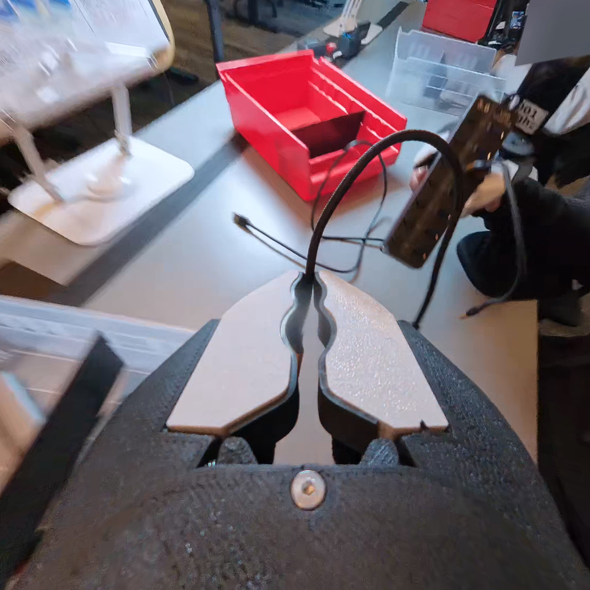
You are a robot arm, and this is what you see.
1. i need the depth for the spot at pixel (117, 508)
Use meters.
0.052 meters
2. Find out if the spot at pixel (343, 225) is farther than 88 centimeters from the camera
no
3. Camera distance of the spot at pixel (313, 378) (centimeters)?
34.0 centimeters
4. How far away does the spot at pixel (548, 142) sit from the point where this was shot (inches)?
32.5 inches
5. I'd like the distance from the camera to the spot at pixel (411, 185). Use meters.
0.344 meters
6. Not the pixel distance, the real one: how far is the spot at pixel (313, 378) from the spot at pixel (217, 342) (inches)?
10.7 inches
